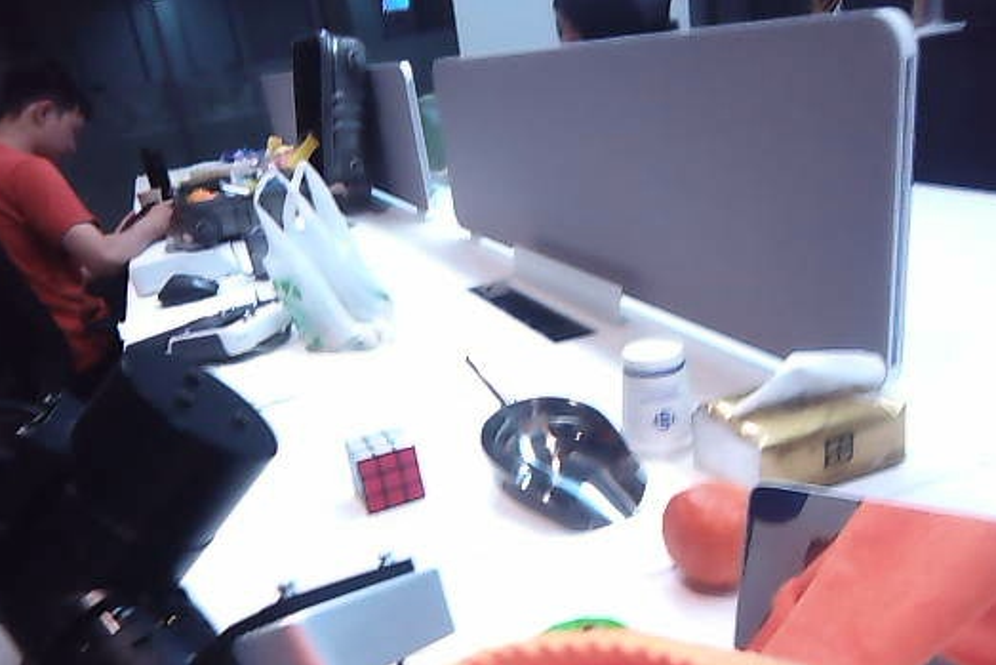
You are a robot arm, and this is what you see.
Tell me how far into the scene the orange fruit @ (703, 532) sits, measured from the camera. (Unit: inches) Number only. 23
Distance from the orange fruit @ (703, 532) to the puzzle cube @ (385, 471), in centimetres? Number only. 30
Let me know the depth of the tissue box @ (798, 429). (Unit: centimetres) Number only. 68
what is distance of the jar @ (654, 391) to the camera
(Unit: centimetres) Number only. 77
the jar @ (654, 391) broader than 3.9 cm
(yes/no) Yes
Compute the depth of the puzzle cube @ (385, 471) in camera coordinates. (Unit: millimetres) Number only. 778
